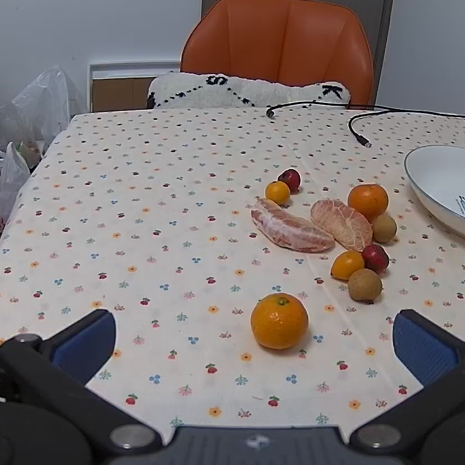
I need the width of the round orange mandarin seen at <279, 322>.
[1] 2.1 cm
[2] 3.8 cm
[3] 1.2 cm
2
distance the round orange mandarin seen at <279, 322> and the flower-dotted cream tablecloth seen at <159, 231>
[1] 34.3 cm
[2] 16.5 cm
2
